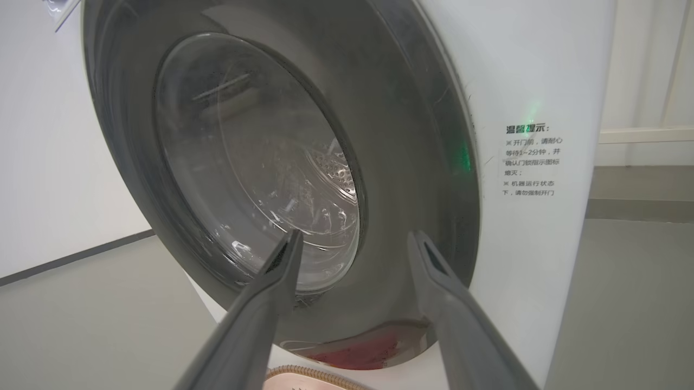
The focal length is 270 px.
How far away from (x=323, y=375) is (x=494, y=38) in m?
0.484

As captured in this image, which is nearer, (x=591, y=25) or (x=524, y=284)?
(x=591, y=25)

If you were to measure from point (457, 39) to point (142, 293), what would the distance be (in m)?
1.377

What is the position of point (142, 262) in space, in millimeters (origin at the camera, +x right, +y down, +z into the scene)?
(-1067, 250, 1372)

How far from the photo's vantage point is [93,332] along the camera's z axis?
898mm

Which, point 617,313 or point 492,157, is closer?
point 492,157

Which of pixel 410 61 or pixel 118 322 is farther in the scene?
pixel 118 322

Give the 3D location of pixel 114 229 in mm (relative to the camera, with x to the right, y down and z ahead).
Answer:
(-1444, 91, 1620)

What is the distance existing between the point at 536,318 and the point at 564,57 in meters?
0.191

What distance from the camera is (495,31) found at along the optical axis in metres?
0.141

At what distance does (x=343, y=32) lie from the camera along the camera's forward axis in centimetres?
15.0

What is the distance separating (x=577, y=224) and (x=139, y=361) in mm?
1053

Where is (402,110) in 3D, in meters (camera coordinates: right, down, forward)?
(0.033, -0.061, 0.155)

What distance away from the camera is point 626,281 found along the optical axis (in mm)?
579

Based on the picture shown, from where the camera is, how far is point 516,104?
0.152 meters

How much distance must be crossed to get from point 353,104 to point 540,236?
156mm

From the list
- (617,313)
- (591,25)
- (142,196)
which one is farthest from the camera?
(617,313)

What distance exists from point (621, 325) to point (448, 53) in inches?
27.90

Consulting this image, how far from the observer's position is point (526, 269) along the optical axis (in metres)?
0.198

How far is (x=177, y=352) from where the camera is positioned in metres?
0.754

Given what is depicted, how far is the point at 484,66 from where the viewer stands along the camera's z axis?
15.1cm

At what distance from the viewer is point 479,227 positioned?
18.1cm

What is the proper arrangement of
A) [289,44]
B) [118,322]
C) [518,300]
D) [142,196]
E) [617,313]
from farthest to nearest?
[118,322] → [617,313] → [142,196] → [518,300] → [289,44]
